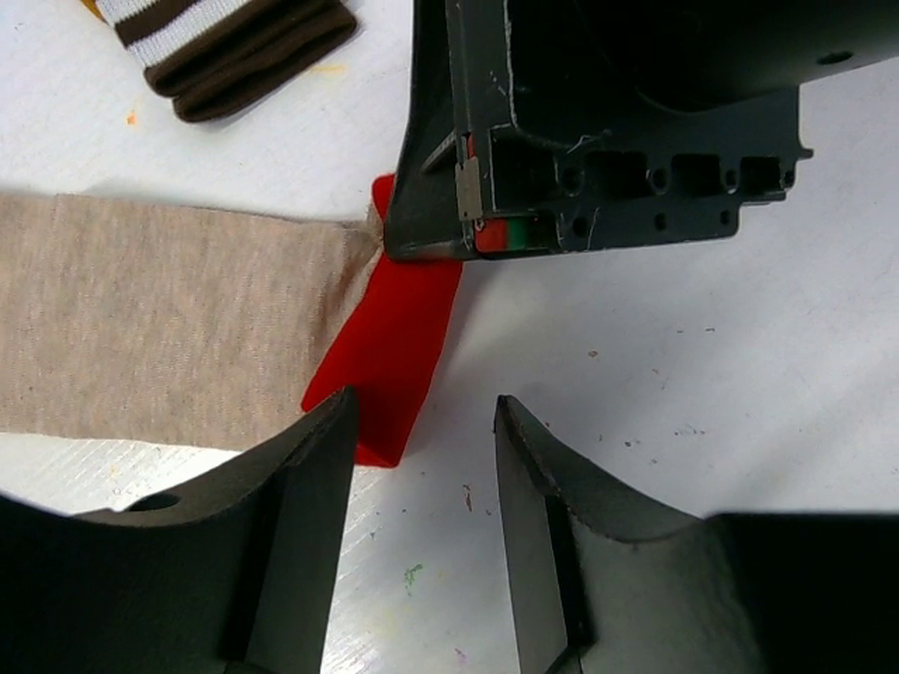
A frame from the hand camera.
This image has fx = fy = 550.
Nudging the brown sock seen at <214, 55> so it sits further from the image's vertical centre line means moving it which way, left or right?
left
In the camera's view, which way, right or left, should the brown sock seen at <214, 55> be pushed to move it toward the gripper?
right
